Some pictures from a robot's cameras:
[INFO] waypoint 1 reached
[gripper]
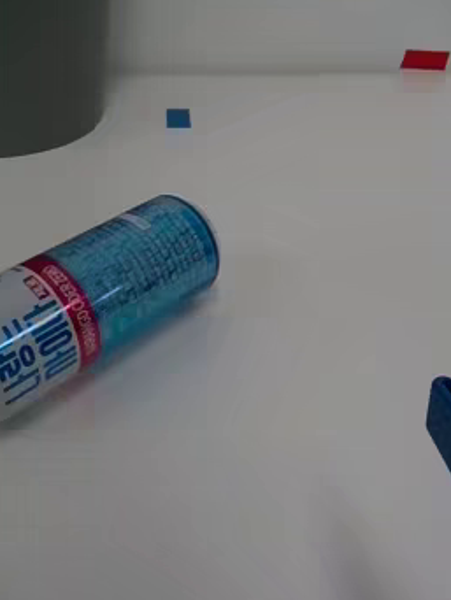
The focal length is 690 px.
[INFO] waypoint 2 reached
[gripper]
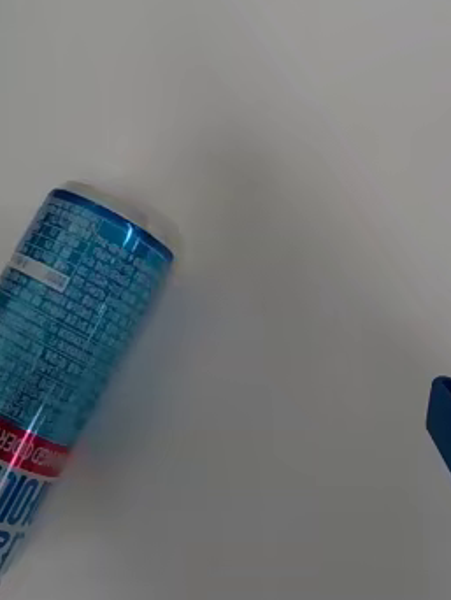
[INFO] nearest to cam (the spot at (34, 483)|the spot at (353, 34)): the spot at (34, 483)
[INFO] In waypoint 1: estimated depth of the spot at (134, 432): 0.286 metres
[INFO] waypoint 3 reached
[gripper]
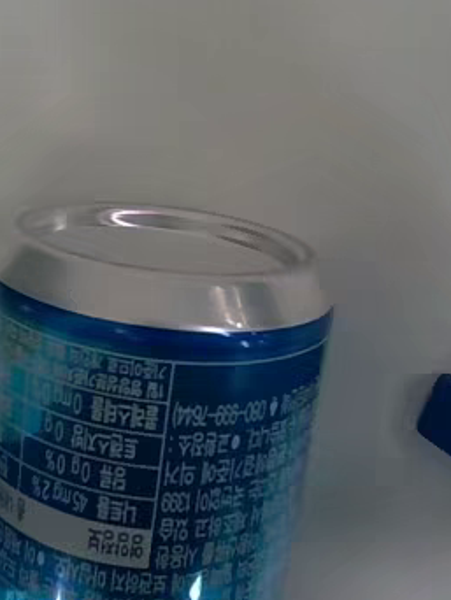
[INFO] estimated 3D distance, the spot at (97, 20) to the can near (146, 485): 0.084 metres
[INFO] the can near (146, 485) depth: 0.088 metres
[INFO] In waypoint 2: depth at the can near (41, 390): 0.224 metres
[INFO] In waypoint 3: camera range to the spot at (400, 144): 0.124 metres
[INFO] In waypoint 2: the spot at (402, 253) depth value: 0.269 metres
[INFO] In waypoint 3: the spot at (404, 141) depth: 0.124 metres
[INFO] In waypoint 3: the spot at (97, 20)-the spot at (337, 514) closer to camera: the spot at (97, 20)
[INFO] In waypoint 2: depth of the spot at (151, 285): 0.246 metres
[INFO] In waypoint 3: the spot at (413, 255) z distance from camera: 0.129 metres
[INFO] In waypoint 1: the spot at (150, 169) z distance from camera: 0.470 metres
